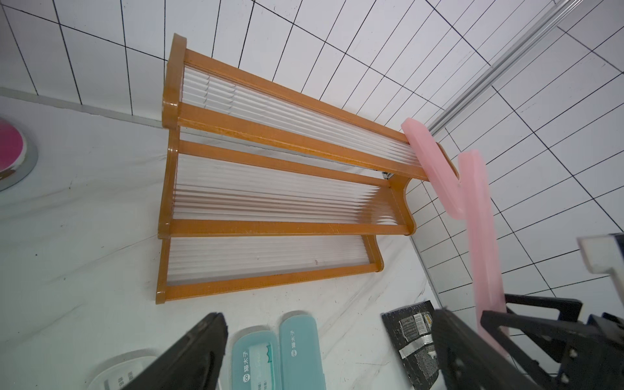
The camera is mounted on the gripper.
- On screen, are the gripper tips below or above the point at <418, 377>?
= Above.
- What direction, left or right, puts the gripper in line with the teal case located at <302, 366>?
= left
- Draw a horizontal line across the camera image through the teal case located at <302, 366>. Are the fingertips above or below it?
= Above.
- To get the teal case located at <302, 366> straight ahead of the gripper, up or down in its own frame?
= Down.
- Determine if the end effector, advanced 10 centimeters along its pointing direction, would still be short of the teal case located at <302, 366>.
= Yes.
